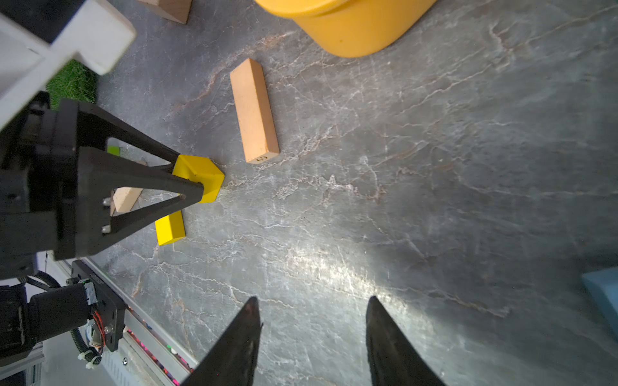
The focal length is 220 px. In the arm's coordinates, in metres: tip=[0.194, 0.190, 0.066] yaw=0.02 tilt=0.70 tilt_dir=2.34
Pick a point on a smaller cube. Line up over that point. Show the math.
Smaller cube: pixel (170, 225)
Where the gripper would land: (353, 272)
Error right in the picture ≈ -0.193 m
Error up in the picture ≈ 0.015 m
Picture right, in the arm's axes = (cos(yaw), sin(yaw)) = (cos(0.02), sin(0.02)) = (1.000, 0.020)
Picture up, in the arm's axes = (-sin(yaw), cos(yaw)) = (-0.020, 1.000)
Move = error right × picture right + error up × picture up = -0.193 × (1.000, 0.020) + 0.015 × (-0.020, 1.000) = (-0.193, 0.011) m
Target = tip + move = (0.194, 0.190) + (-0.193, 0.011) = (0.001, 0.201) m
Length of the move = √((-0.193)² + 0.011²) = 0.193 m
Lined up before the move (within 0.02 m)? 0.193 ≥ 0.02, so no
